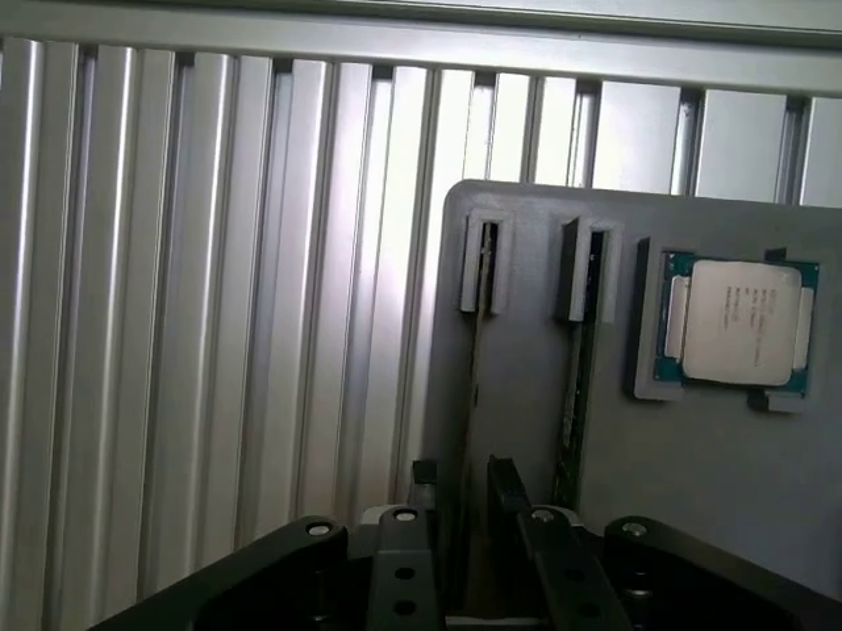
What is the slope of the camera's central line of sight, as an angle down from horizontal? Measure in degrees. 87 degrees
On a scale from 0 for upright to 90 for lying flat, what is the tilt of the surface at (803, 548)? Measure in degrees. 89 degrees
